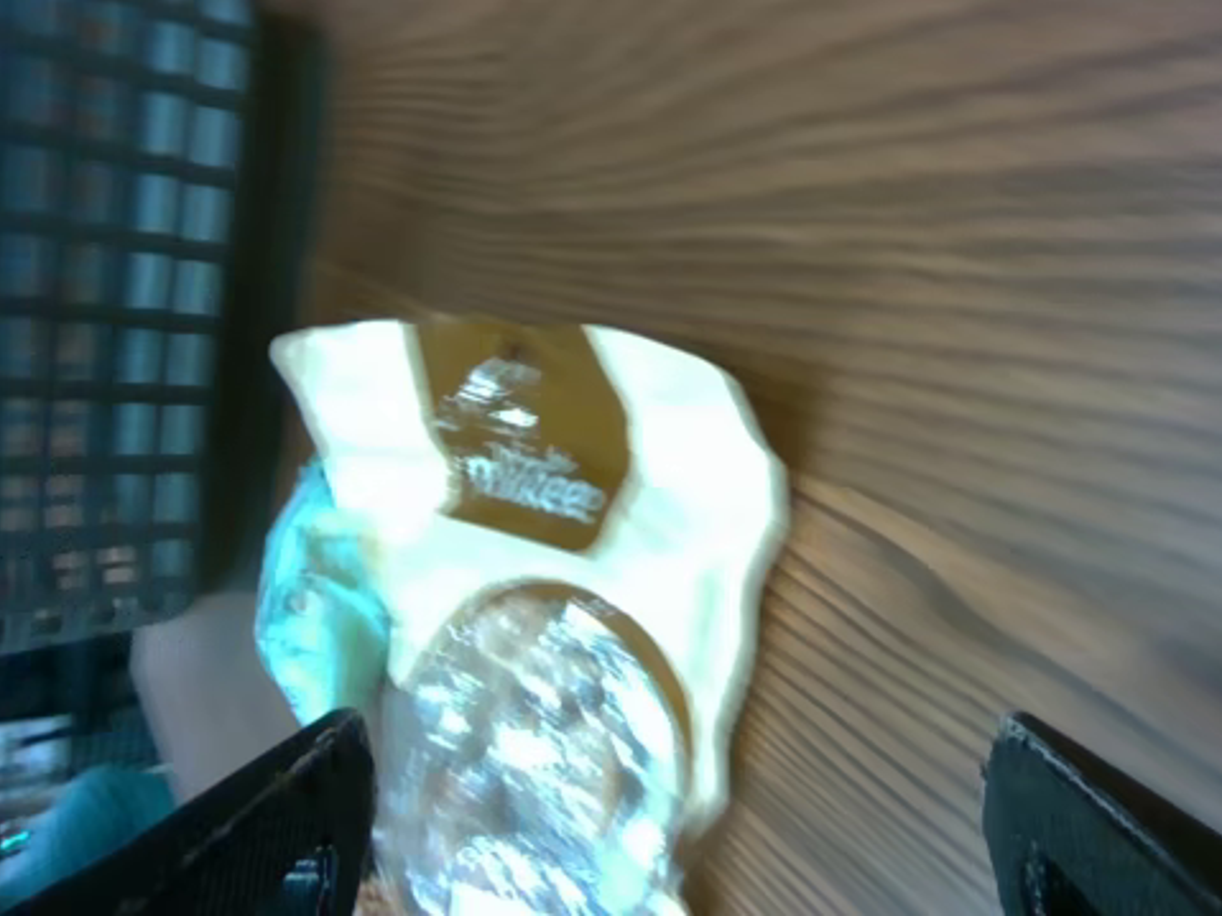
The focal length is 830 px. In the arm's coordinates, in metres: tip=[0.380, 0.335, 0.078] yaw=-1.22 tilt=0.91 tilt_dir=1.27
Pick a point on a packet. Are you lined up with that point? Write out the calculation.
Packet: at (557, 478)
Going straight down, the gripper lands at: (1001, 664)
Error right in the picture ≈ -0.101 m
Error up in the picture ≈ 0.036 m
Picture right, in the arm's axes = (cos(yaw), sin(yaw)) = (cos(-1.22), sin(-1.22)) = (0.344, -0.939)
Picture up, in the arm's axes = (-sin(yaw), cos(yaw)) = (0.939, 0.344)
Move = error right × picture right + error up × picture up = -0.101 × (0.344, -0.939) + 0.036 × (0.939, 0.344) = (-0.001, 0.107) m
New position = tip + move = (0.380, 0.335) + (-0.001, 0.107) = (0.379, 0.442) m
Length of the move = √((-0.001)² + 0.107²) = 0.107 m
Lined up (within 0.02 m)? 0.107 ≥ 0.02, so no
